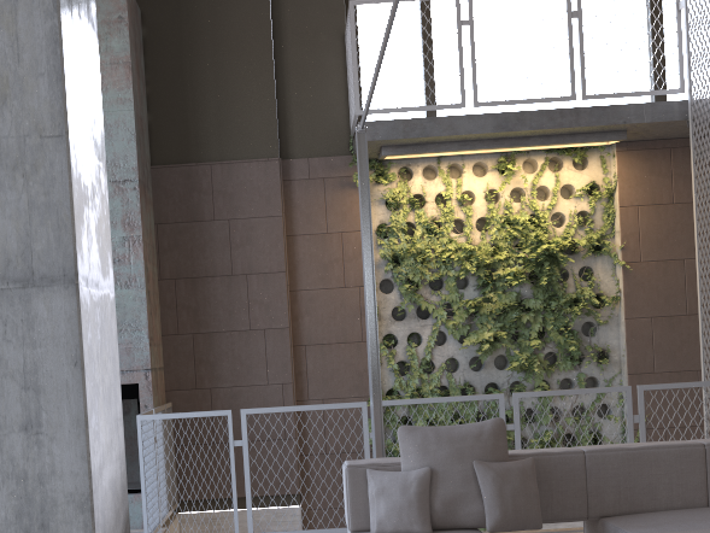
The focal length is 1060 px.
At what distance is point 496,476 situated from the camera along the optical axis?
17.1 feet

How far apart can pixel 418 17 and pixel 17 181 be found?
791cm

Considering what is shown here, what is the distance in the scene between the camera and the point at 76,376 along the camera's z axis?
253 cm

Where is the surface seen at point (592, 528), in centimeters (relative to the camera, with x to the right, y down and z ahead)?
(126, 140, 561)

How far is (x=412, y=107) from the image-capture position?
8951 mm

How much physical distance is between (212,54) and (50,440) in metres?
7.54

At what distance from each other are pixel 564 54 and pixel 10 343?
27.3 feet

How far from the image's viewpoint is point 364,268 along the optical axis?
6.46 meters

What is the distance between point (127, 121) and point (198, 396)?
2484 mm

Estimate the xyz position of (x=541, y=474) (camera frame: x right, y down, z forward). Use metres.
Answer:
(0.97, 1.08, 5.48)

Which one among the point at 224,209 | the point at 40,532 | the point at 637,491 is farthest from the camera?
the point at 224,209

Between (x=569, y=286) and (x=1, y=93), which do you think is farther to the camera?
(x=569, y=286)

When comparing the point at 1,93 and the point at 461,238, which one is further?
the point at 461,238

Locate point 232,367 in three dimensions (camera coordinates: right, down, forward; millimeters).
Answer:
(-1108, 907, 9447)

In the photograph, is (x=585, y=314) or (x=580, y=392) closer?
(x=580, y=392)

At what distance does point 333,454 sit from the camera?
956cm

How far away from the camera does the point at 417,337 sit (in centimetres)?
1001

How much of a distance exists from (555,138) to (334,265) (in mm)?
2193

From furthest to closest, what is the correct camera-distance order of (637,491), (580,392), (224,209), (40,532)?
(224,209) → (580,392) → (637,491) → (40,532)

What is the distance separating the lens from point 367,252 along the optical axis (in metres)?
6.49

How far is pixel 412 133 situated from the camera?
29.3ft

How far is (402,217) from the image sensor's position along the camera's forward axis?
32.0ft

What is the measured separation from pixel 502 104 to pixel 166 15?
3110 mm
